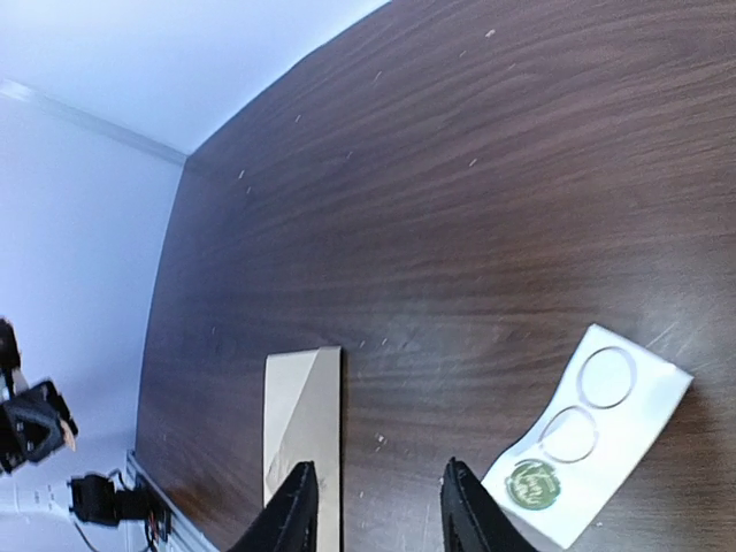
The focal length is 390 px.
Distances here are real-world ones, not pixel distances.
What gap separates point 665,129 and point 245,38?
599mm

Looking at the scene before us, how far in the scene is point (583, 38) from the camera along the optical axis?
227mm

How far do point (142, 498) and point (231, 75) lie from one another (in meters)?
0.78

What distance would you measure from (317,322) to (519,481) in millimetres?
218

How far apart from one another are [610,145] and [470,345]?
0.510ft

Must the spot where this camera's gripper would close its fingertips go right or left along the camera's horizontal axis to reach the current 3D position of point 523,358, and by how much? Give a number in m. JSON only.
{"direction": "right", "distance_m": 0.086}

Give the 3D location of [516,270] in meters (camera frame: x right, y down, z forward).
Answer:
(0.088, -0.002, 0.230)

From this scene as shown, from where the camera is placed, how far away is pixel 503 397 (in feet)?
0.71

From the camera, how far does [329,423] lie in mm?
301

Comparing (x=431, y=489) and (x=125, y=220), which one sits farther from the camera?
(x=125, y=220)

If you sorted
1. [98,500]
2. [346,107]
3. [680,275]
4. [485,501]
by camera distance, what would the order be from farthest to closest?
[98,500]
[346,107]
[680,275]
[485,501]

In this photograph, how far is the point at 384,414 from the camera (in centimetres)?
27.0

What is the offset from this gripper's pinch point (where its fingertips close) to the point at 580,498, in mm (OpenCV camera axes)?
(109, 66, 72)

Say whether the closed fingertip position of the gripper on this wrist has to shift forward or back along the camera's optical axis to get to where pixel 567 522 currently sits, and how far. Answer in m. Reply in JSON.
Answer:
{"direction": "forward", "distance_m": 0.072}

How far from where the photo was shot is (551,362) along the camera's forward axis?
0.658ft

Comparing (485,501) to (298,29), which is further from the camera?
(298,29)

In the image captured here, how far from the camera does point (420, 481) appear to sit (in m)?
0.23

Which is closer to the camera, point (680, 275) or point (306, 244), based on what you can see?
point (680, 275)

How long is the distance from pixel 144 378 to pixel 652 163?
0.85 meters

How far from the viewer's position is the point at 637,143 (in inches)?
7.47

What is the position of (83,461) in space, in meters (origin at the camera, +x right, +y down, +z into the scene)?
(-0.628, 0.407, 0.612)

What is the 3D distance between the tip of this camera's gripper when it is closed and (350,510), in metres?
0.22

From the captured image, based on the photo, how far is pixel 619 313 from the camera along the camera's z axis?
0.18m

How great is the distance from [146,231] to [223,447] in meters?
0.62

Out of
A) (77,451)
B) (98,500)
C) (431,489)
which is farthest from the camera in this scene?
(77,451)

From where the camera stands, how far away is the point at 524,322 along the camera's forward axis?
218 millimetres

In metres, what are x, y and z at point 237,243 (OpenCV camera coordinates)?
(-0.184, -0.041, 0.505)
